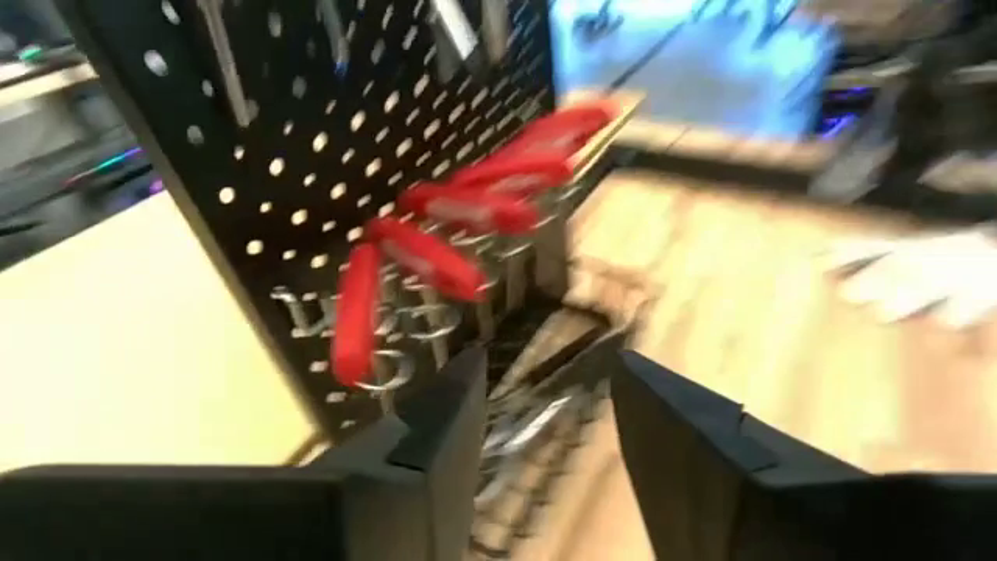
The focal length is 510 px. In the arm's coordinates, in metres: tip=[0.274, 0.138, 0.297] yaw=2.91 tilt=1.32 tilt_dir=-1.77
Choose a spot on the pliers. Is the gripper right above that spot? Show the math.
Pliers: at (466, 218)
Where the gripper would land: below the picture
Gap right in the picture ≈ -0.038 m
Gap up in the picture ≈ 0.171 m
Picture right, in the arm's axes = (cos(yaw), sin(yaw)) = (cos(2.91), sin(2.91)) = (-0.973, 0.230)
Picture up, in the arm's axes = (-sin(yaw), cos(yaw)) = (-0.230, -0.973)
Move = gap right × picture right + gap up × picture up = -0.038 × (-0.973, 0.230) + 0.171 × (-0.230, -0.973) = (-0.002, -0.175) m
Target = tip + move = (0.274, 0.138) + (-0.002, -0.175) = (0.272, -0.037) m
Distance to move = √((-0.002)² + (-0.175)²) = 0.175 m
Lined up (within 0.02 m)? 0.175 ≥ 0.02, so no
